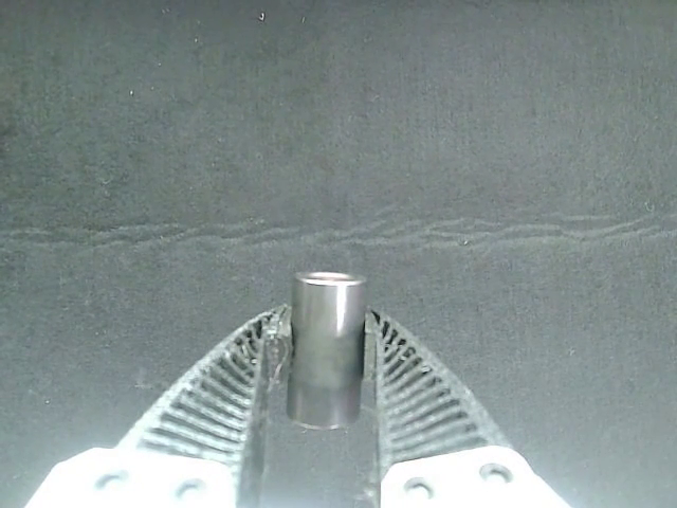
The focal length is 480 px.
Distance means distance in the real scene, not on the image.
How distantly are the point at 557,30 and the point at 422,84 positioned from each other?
0.105 metres

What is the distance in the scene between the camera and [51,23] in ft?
0.884

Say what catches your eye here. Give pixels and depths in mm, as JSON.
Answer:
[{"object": "dark sleeve", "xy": [329, 350], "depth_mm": 125}]

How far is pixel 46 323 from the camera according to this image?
10.05 inches

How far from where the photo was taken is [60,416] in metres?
0.253

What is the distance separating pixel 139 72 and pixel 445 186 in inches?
7.59

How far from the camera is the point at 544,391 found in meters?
0.298

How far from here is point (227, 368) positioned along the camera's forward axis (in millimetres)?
107

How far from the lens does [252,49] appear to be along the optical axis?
287mm

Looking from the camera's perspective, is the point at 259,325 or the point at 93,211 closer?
the point at 259,325

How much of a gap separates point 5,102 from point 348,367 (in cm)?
25.9

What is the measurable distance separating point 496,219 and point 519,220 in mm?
16

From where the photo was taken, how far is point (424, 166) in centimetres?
29.8

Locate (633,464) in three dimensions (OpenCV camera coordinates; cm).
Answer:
(17.9, 13.3, 30.3)

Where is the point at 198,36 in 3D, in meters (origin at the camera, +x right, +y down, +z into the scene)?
(-0.090, -0.128, 0.282)

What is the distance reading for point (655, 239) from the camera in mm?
319

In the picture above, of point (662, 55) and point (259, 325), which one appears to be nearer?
point (259, 325)

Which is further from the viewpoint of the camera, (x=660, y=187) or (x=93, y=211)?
(x=660, y=187)
